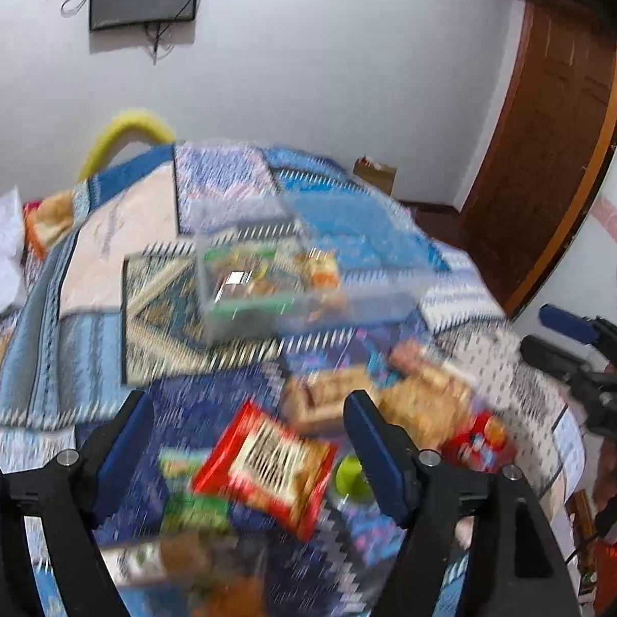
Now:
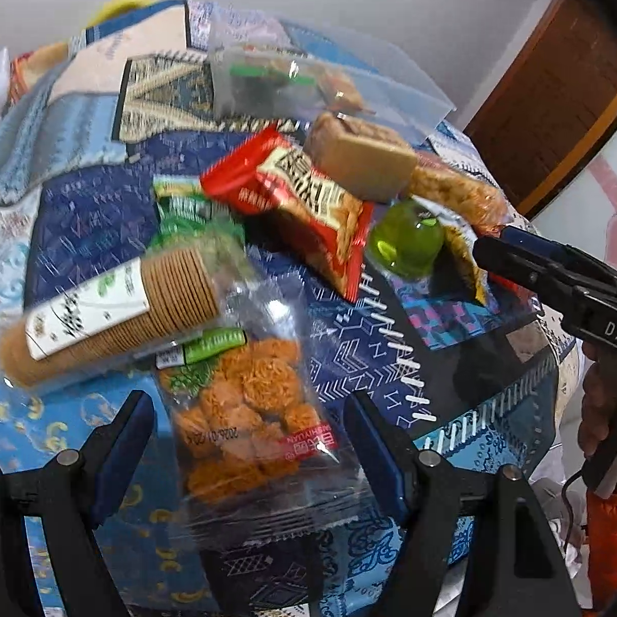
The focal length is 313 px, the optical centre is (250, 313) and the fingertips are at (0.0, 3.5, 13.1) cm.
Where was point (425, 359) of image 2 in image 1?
[361, 570]
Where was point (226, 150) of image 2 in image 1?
[214, 405]
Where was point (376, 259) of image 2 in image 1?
[335, 493]
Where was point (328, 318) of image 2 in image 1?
[286, 557]
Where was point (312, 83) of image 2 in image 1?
[291, 306]
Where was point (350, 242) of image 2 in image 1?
[307, 500]
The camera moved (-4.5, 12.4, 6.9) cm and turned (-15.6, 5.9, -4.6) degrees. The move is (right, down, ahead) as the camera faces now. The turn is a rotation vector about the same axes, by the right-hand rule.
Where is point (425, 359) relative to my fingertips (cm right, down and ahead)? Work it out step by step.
Same point in image 1: (361, 570)
Lens distortion: too large to triangulate
Depth: about 15.1 cm
Right of the camera: about 9.6 cm
Down from the camera: about 2.5 cm
From the fingertips = (right, down, depth) - fingertips = (9.6, 2.5, 15.1) - (0.0, 3.5, 13.1) = (9.6, -1.0, 2.0) cm
Would the fingertips close on that exact spot? no
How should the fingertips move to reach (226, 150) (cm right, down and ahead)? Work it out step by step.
Same point in image 1: (214, 405)
Lens distortion: too large to triangulate
Depth: about 21.5 cm
Right of the camera: about -1.8 cm
Down from the camera: about -12.4 cm
From the fingertips = (right, down, depth) - fingertips = (-1.8, -12.4, 21.5) - (0.0, 3.5, 13.1) = (-1.8, -15.9, 8.4) cm
Would the fingertips close on that exact spot? no
